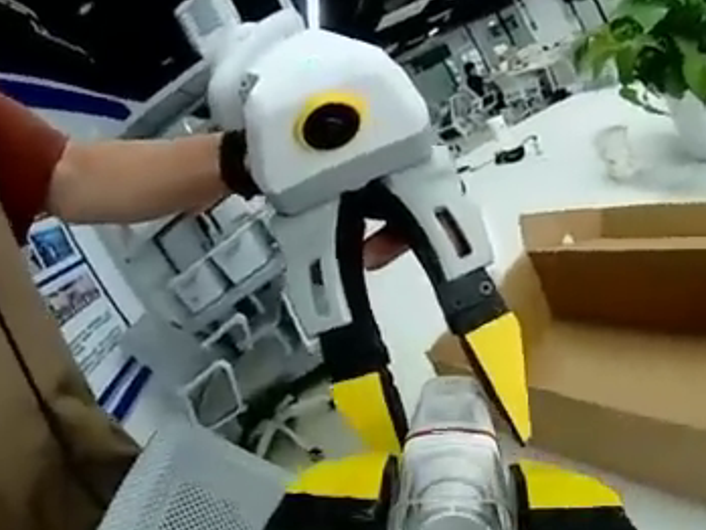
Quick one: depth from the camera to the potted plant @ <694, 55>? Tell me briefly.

The scene depth at the potted plant @ <694, 55> is 13.7 inches.

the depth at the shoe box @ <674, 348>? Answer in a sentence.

The shoe box @ <674, 348> appears at a camera distance of 10.8 inches.

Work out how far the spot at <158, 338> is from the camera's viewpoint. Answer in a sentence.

In camera coordinates, the spot at <158, 338> has a depth of 81.2 inches.

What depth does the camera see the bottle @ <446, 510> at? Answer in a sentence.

The camera's distance to the bottle @ <446, 510> comes out to 3.1 inches.

